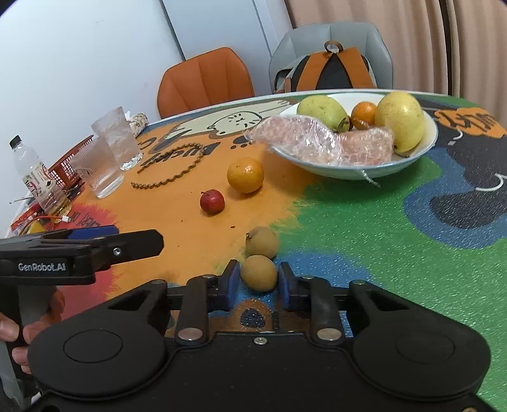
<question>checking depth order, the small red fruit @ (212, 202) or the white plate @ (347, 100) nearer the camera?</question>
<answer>the small red fruit</answer>
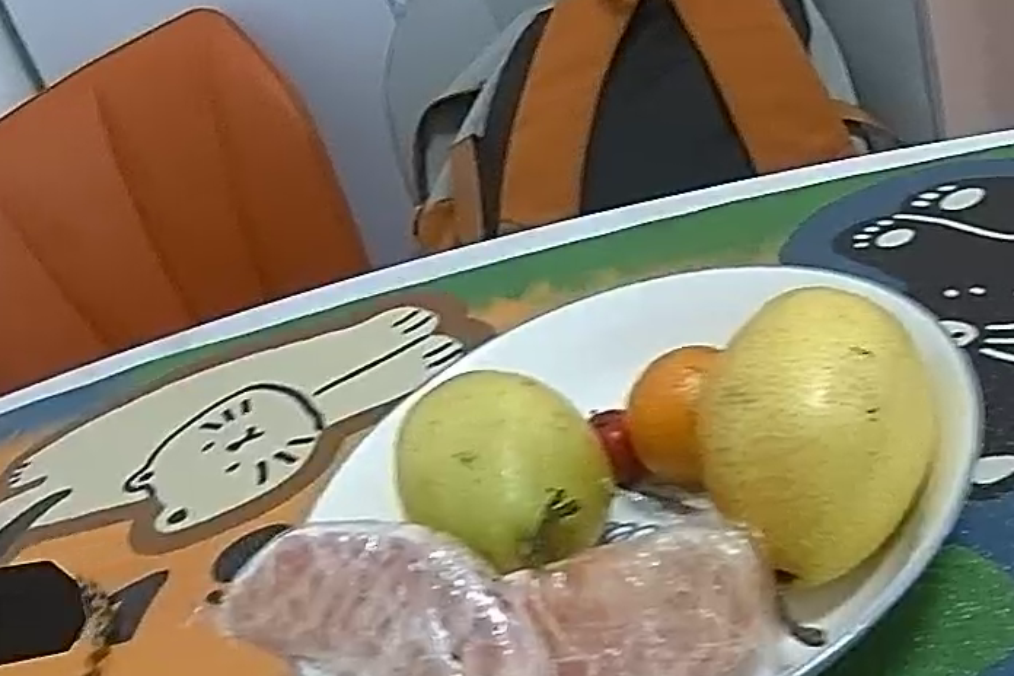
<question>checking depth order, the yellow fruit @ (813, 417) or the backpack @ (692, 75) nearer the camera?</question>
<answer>the yellow fruit</answer>
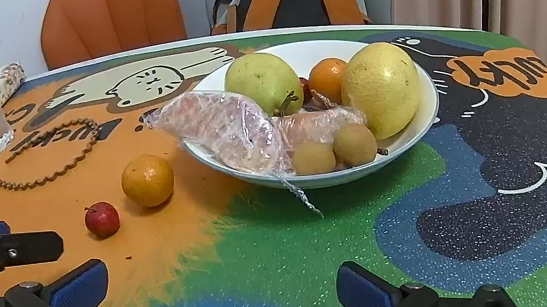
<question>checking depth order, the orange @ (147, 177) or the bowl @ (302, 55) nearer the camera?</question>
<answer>the orange</answer>
